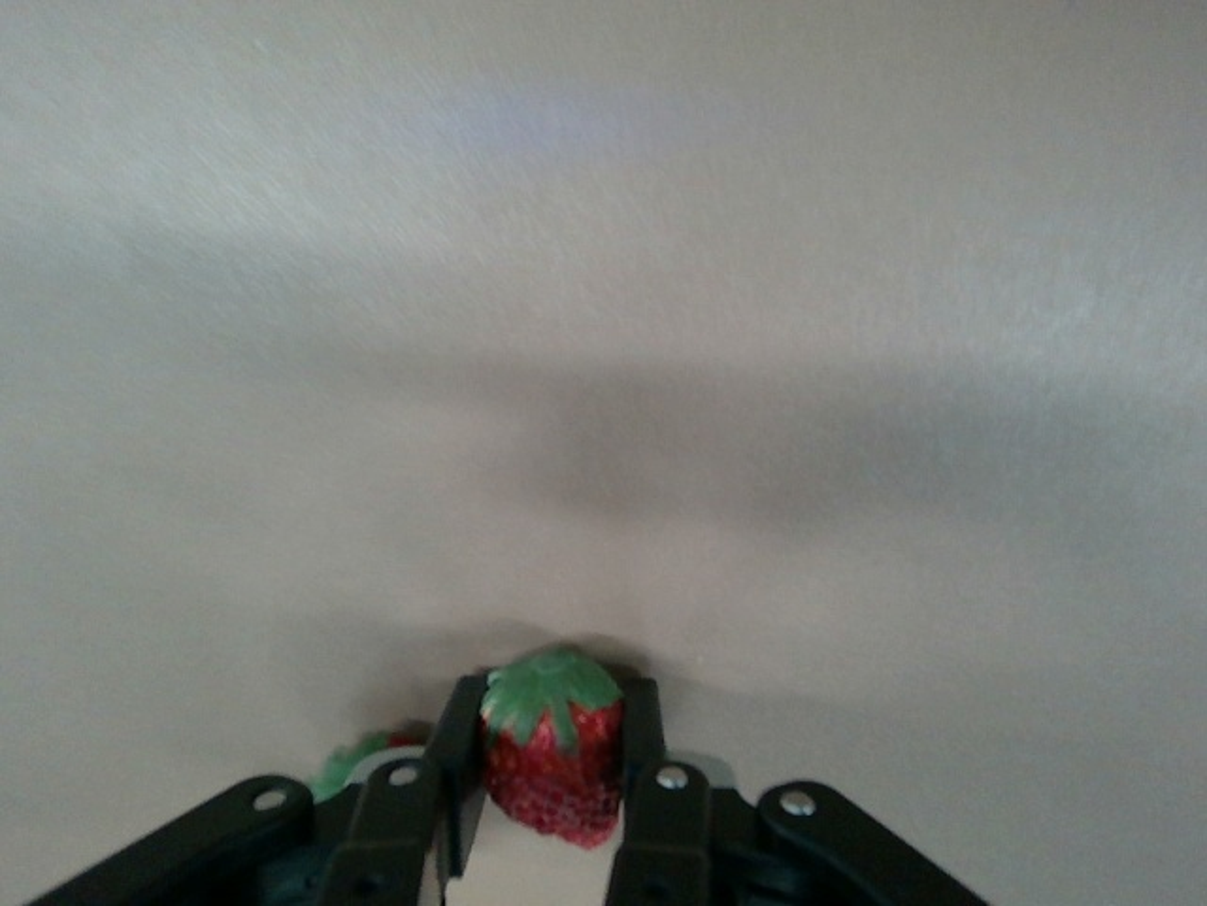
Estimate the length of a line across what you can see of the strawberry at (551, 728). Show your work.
Actual span ≈ 3.4 cm
Endpoints: (551, 652), (551, 833)
Span in the image = 833 − 652 = 181 px
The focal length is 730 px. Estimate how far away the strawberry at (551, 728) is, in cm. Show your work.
Depth = focal length × actual span ÷ span in the image = 730 × 3.4 ÷ 181 = 13.7 cm
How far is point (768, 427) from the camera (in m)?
0.146
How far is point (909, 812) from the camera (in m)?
0.163
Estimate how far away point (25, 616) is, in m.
0.160
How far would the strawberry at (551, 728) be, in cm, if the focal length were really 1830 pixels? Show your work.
Depth = focal length × actual span ÷ span in the image = 1830 × 3.4 ÷ 181 = 34.4 cm
